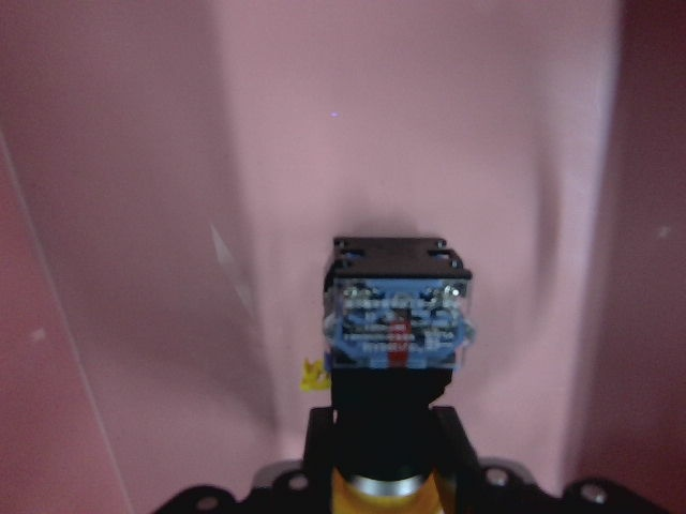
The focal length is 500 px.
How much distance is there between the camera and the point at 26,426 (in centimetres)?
12.7

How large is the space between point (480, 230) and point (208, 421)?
10.4cm

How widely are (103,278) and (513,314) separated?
12.0 cm

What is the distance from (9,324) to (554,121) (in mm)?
148

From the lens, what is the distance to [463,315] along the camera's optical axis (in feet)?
0.396

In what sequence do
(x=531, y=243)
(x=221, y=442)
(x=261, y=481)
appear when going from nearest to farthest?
1. (x=261, y=481)
2. (x=531, y=243)
3. (x=221, y=442)

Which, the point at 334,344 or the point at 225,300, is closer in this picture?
the point at 334,344

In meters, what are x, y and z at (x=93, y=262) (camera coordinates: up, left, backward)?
(-0.001, 0.068, -0.136)

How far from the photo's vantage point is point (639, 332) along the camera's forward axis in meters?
0.157

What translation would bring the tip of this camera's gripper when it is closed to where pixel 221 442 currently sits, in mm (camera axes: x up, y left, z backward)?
(-3, 53, -4)

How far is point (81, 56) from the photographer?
0.378ft

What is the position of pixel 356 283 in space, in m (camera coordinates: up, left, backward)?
(-0.006, -0.003, -0.118)

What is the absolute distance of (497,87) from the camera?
4.93 inches

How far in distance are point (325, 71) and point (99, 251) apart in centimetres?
7.7

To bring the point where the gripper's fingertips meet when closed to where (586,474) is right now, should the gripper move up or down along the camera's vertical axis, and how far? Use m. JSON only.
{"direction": "down", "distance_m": 0.021}

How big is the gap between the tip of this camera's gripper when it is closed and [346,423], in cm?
3.4

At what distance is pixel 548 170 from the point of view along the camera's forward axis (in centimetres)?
13.4

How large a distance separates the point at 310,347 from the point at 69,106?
9.1 cm

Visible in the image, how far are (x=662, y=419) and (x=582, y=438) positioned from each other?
0.028 metres

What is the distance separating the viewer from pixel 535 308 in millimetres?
152

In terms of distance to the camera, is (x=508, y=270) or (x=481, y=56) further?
(x=508, y=270)

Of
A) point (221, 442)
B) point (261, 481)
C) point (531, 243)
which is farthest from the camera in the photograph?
point (221, 442)

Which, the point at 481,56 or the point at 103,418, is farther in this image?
the point at 103,418

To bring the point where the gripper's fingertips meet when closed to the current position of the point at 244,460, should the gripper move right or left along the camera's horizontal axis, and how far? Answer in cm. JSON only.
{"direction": "left", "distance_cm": 4.6}

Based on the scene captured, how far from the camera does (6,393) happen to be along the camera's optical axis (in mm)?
121

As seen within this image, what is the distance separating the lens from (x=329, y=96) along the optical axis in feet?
0.407

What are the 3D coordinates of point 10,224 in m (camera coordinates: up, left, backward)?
(0.009, 0.084, -0.125)
